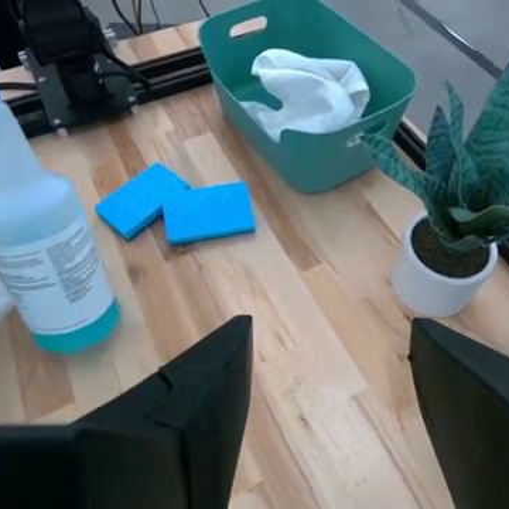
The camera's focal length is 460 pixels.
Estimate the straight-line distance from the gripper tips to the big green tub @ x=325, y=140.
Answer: The distance separating the big green tub @ x=325, y=140 from the fingertips is 42.0 centimetres.
